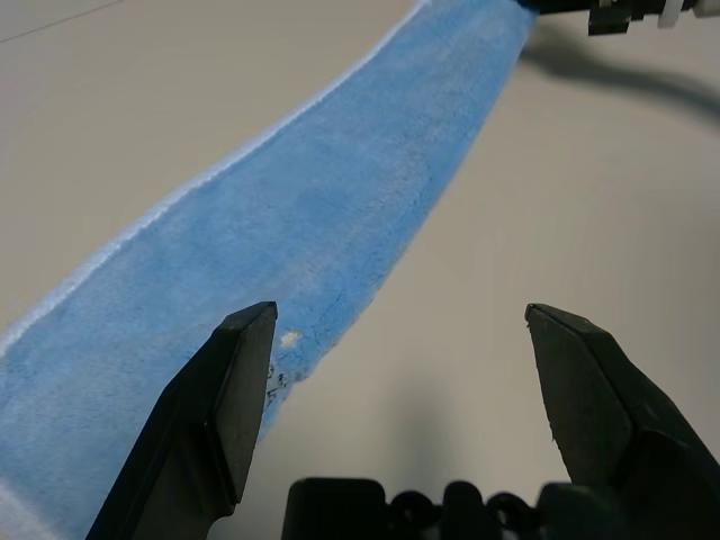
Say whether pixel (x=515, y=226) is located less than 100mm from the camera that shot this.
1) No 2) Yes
1

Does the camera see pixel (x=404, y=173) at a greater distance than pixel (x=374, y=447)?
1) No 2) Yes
2

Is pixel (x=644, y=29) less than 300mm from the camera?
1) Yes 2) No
2

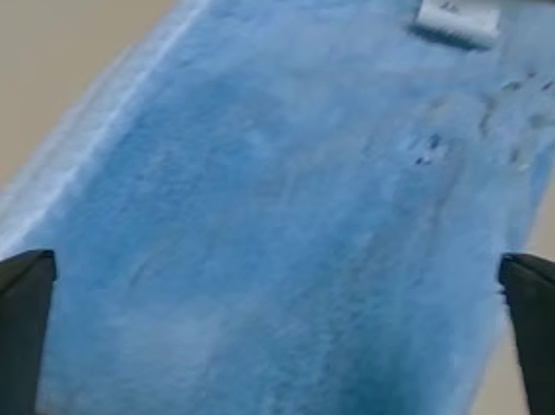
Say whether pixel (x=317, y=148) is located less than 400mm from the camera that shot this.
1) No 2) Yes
2

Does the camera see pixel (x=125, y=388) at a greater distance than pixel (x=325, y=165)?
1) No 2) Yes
1

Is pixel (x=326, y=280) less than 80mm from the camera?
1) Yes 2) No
2

